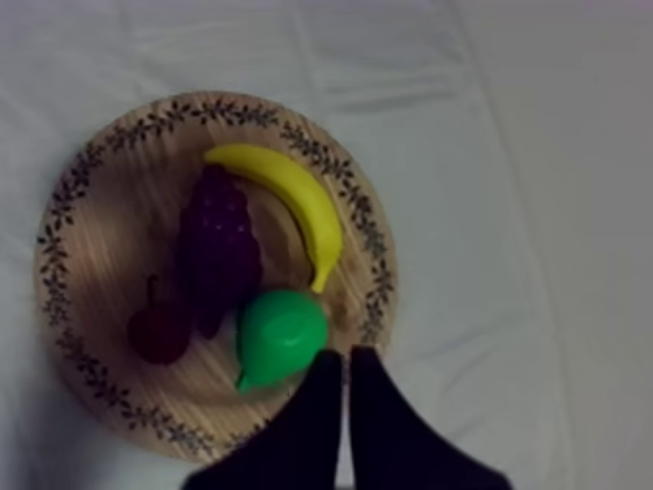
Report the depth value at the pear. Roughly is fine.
36cm.
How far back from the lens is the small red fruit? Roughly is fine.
34cm.
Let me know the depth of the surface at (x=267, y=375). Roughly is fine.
37cm.
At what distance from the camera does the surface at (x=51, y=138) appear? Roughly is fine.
36cm.
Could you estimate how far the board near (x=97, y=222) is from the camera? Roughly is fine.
37cm.
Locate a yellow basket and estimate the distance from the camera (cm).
Not visible.
